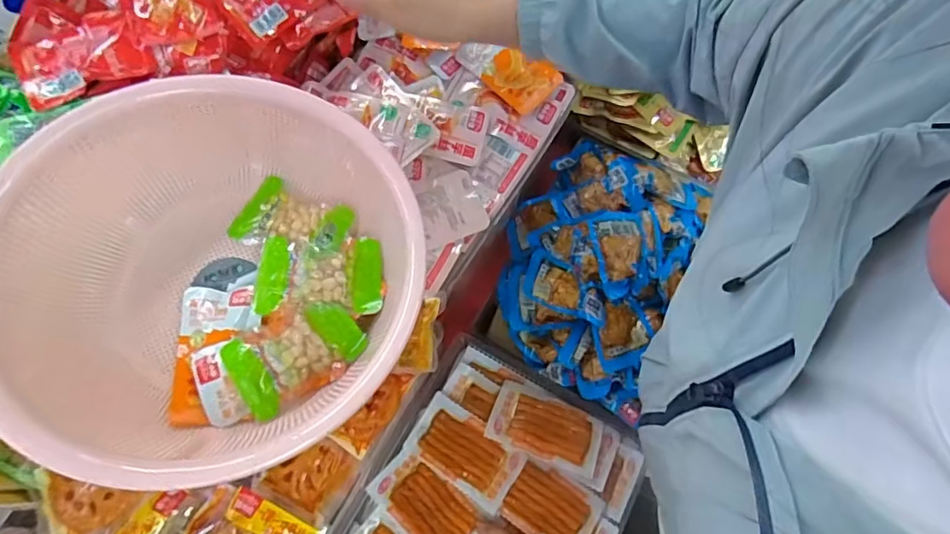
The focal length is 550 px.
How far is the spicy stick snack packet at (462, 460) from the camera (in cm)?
58.5
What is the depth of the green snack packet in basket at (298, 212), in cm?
53.7
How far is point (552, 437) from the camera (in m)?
0.584
